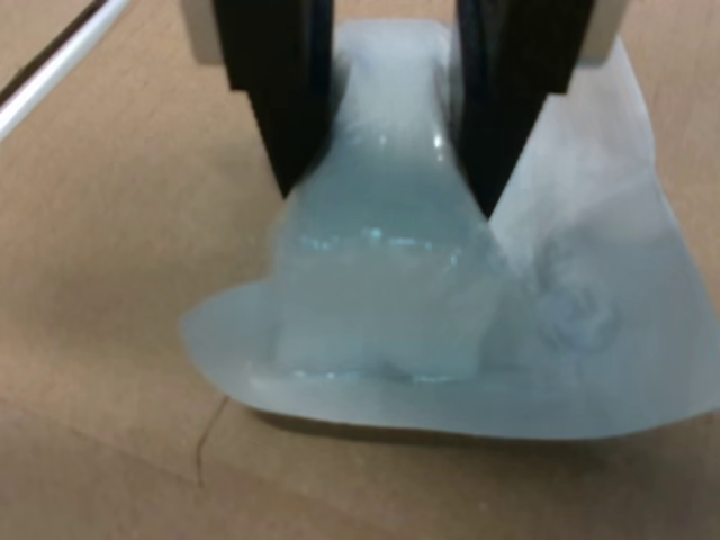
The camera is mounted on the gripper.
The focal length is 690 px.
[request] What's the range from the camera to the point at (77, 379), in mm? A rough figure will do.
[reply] Around 113 millimeters
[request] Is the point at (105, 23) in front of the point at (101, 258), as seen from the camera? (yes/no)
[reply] No
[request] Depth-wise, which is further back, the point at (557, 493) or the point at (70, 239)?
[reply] The point at (70, 239)
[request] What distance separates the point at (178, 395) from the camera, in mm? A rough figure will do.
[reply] Around 111 millimeters
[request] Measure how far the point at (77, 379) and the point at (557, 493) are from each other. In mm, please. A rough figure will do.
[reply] Around 76 millimeters
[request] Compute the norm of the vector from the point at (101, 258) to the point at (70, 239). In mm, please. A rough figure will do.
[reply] Around 8 millimeters
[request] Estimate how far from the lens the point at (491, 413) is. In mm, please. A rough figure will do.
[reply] Around 98 millimeters
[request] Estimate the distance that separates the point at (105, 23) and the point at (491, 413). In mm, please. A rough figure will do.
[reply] Around 131 millimeters
